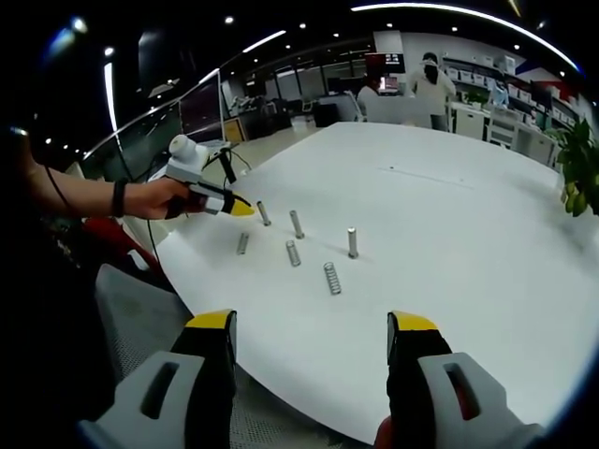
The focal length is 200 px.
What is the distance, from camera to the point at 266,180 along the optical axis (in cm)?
62.0

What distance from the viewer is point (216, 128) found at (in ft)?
1.673

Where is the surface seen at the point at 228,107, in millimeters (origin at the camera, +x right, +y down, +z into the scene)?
(-2263, -3500, 4605)

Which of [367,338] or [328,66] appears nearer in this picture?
[367,338]

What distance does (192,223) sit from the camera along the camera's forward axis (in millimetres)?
521

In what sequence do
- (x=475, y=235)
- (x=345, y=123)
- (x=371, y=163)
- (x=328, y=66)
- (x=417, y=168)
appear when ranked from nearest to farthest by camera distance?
1. (x=475, y=235)
2. (x=417, y=168)
3. (x=371, y=163)
4. (x=345, y=123)
5. (x=328, y=66)

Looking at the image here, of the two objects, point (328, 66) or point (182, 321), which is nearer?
point (182, 321)

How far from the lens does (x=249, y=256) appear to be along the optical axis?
0.367 metres

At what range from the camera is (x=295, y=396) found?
170mm

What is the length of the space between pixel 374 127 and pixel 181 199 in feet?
3.192

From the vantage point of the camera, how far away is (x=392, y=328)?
0.278 ft

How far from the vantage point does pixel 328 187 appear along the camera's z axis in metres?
0.503

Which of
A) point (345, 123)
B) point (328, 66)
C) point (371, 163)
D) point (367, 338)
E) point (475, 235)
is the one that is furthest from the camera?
point (328, 66)

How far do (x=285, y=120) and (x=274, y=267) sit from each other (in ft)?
17.500

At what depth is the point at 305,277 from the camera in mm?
306

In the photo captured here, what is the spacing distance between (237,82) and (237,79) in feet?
0.442

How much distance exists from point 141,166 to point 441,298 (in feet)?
21.673

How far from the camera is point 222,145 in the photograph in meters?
0.530

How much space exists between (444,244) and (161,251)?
67.4cm

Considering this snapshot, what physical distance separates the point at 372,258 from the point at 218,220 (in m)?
0.399

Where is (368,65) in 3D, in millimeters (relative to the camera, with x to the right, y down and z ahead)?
(999, -2691, 2314)

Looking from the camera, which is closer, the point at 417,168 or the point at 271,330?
the point at 271,330

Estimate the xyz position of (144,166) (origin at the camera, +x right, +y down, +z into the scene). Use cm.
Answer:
(-475.0, -182.5, 410.9)
